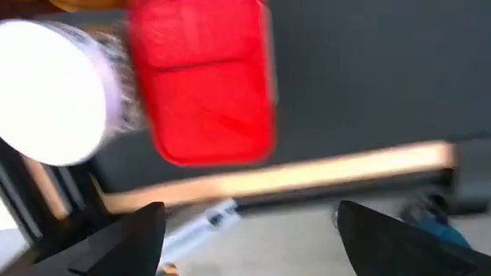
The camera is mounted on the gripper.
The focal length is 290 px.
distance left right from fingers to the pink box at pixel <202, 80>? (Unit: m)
left by 0.018 m

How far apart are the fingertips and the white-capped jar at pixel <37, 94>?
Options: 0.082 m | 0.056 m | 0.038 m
0.082 m

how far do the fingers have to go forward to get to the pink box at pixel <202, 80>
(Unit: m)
0.015 m

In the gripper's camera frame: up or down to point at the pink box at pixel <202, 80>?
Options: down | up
up

